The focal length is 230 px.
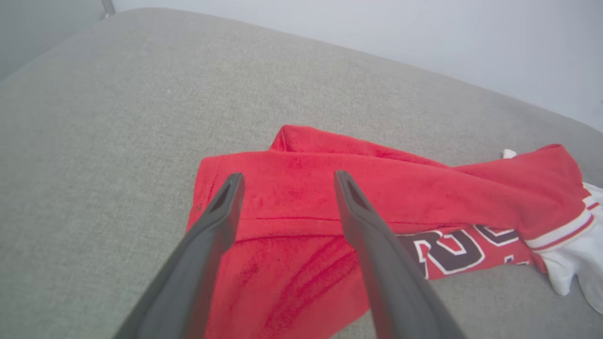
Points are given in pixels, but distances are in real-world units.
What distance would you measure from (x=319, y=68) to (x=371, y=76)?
84 millimetres

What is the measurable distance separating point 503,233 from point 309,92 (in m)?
0.242

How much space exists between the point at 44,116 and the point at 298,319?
0.939 ft

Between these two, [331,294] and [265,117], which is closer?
[331,294]

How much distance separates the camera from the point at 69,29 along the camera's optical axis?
1.565 ft

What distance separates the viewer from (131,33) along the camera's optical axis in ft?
1.051

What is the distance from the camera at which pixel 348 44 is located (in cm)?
58.2

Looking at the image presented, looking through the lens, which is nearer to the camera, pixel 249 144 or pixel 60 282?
pixel 60 282

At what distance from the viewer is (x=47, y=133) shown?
19.4 centimetres

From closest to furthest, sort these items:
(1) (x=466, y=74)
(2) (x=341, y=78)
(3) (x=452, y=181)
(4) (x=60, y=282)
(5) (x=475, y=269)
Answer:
(4) (x=60, y=282), (5) (x=475, y=269), (3) (x=452, y=181), (2) (x=341, y=78), (1) (x=466, y=74)

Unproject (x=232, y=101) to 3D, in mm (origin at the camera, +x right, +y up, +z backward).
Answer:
(-75, 68, -256)

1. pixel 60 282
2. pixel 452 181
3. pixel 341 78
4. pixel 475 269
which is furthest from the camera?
pixel 341 78

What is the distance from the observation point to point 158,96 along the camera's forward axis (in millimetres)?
242

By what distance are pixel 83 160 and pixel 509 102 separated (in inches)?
24.70

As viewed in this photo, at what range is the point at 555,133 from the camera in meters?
0.376

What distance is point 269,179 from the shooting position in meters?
0.188

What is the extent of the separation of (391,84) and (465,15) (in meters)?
0.352

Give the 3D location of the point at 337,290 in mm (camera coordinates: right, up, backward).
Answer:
(26, -89, -160)

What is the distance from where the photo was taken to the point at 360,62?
383 mm

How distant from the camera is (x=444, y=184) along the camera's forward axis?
0.191 metres

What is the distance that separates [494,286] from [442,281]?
54 mm

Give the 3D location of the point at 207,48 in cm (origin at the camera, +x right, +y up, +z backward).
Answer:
(-12.9, 16.0, -32.0)

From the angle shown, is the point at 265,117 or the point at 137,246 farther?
the point at 265,117
